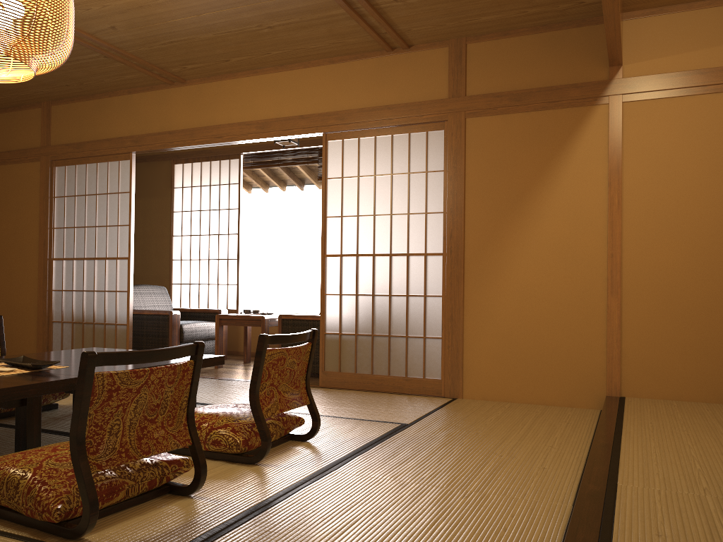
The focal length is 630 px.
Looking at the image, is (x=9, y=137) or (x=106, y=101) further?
(x=9, y=137)

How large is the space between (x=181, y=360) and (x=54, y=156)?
3682mm

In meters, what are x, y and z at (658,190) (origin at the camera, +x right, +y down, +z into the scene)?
(1.82, -0.57, 3.84)

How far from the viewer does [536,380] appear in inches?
162

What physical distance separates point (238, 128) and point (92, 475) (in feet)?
11.8

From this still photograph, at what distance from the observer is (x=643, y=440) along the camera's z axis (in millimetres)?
2730

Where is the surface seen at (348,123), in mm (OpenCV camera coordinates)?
(-98, -1195, 4685)

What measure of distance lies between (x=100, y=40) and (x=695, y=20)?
12.9ft

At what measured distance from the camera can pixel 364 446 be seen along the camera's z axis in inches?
116

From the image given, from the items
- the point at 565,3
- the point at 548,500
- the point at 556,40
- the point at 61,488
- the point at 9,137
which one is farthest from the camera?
the point at 9,137

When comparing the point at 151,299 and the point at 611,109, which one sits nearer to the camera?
the point at 611,109

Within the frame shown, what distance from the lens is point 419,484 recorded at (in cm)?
237

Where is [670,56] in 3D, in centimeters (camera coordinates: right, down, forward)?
(189, -139, 383)

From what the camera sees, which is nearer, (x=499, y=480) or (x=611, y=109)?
(x=499, y=480)

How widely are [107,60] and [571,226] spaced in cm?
369

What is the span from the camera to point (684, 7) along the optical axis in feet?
12.4

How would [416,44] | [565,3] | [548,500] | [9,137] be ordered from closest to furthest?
[548,500], [565,3], [416,44], [9,137]

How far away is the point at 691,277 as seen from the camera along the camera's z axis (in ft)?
12.3

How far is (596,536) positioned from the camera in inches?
64.7

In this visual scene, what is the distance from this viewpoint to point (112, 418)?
189 centimetres

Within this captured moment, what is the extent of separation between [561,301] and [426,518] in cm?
240

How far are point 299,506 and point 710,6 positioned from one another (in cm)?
370

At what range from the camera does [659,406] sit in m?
3.57
